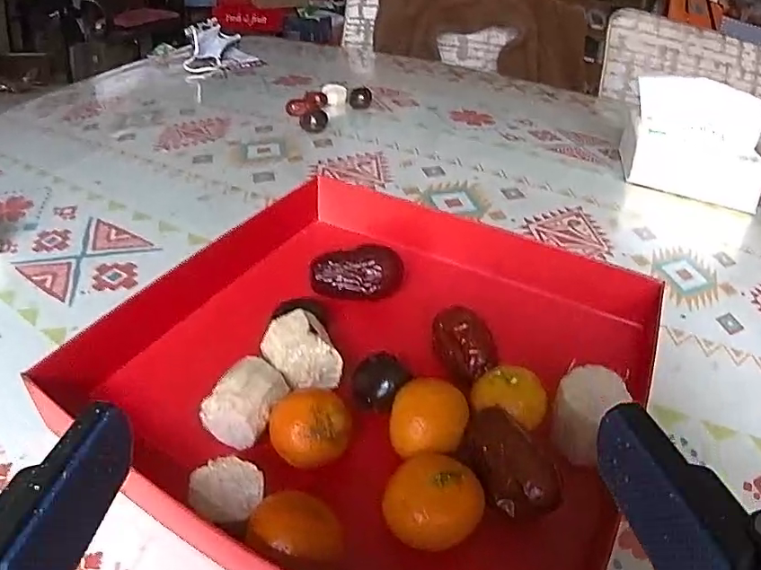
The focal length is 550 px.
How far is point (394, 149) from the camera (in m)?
0.509
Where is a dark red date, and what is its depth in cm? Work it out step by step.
Pixel: (366, 273)
Opposite edges: (310, 272), (403, 272)
Size in the image = 403 - 310 = 93 px
Physical size: about 5.1 cm
Depth = focal length * physical size / size in the image = 550 * 5.1 / 93 = 30.2 cm
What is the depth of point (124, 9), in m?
3.169
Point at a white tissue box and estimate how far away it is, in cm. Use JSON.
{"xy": [675, 163], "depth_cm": 44.4}
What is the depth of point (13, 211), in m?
0.390
